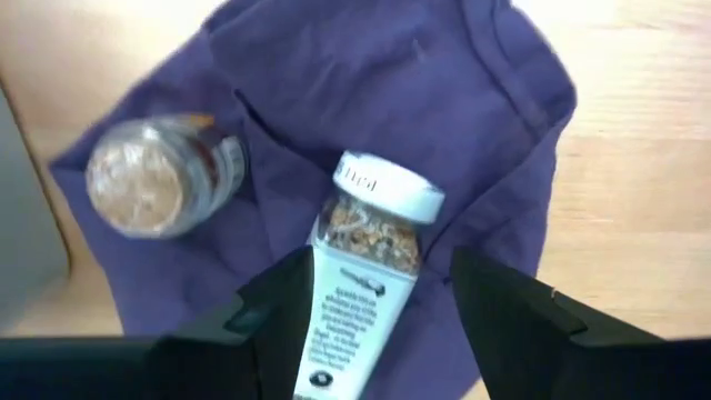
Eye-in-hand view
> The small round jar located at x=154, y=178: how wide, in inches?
Approximately 2.2 inches.
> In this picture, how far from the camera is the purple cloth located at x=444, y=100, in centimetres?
Approximately 15.2 centimetres.
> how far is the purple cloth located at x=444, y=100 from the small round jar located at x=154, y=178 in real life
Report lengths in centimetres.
Approximately 11.4 centimetres.
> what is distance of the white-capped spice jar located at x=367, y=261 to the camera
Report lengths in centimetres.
Approximately 13.1 centimetres.
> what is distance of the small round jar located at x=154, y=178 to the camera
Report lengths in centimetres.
Approximately 11.2 centimetres.
